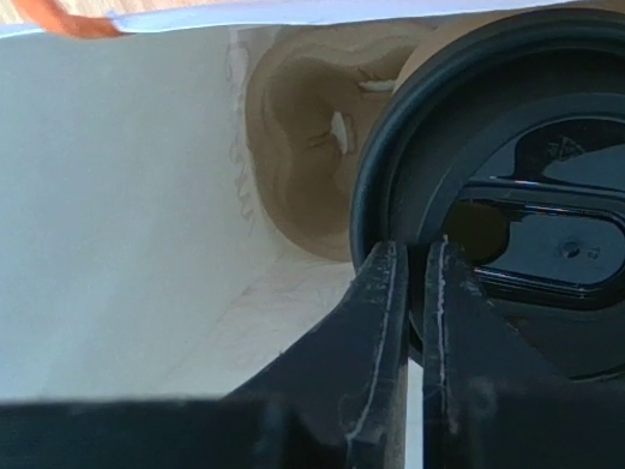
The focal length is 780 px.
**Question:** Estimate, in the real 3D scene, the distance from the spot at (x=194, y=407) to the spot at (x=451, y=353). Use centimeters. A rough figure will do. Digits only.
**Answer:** 6

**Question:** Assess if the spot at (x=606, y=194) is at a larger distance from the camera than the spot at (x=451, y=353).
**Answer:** Yes.

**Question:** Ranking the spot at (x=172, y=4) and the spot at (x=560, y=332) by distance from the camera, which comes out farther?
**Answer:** spot at (x=172, y=4)

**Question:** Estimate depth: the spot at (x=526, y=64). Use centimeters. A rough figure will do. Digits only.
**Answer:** 14

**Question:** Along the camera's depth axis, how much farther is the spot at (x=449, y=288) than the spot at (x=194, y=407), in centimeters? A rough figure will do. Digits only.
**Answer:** 8

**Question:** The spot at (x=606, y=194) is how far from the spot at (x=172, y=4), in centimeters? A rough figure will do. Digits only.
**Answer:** 29

